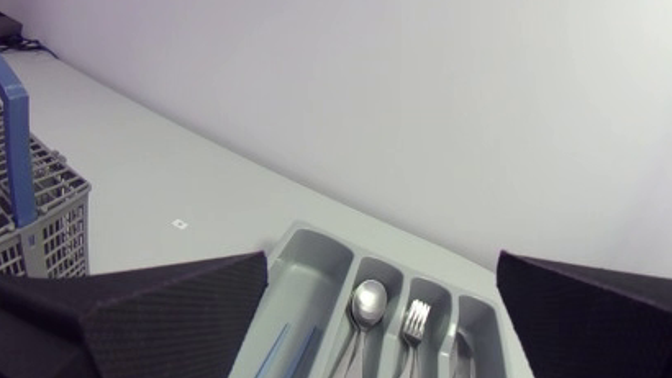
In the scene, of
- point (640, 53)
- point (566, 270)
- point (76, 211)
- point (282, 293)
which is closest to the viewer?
point (566, 270)

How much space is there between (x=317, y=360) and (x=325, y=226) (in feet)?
1.021

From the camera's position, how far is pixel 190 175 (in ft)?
1.857

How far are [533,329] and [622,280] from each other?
0.031m

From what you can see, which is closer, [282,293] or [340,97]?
[282,293]

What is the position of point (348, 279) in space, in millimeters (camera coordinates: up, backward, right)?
(-97, -395, 12)

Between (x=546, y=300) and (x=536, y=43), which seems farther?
(x=536, y=43)

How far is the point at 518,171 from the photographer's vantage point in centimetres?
60.4

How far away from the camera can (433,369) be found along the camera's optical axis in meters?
0.359

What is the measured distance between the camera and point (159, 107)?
0.721 metres

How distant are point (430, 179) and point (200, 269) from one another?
60.0 centimetres

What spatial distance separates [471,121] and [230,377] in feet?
1.721

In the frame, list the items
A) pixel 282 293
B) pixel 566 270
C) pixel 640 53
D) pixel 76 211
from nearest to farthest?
pixel 566 270 → pixel 76 211 → pixel 282 293 → pixel 640 53

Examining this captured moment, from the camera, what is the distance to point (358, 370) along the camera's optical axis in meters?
0.344

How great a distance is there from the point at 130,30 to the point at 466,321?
842 millimetres

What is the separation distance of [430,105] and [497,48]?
0.152 meters

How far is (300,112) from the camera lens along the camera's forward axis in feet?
2.159

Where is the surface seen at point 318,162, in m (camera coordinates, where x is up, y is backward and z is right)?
(0.048, -0.685, -0.032)

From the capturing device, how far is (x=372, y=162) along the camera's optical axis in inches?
25.99

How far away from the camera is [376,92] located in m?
0.615

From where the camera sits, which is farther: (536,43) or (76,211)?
(536,43)

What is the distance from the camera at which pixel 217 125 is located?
70.5cm

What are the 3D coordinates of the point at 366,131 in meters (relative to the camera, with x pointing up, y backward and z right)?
(0.100, -0.644, 0.052)
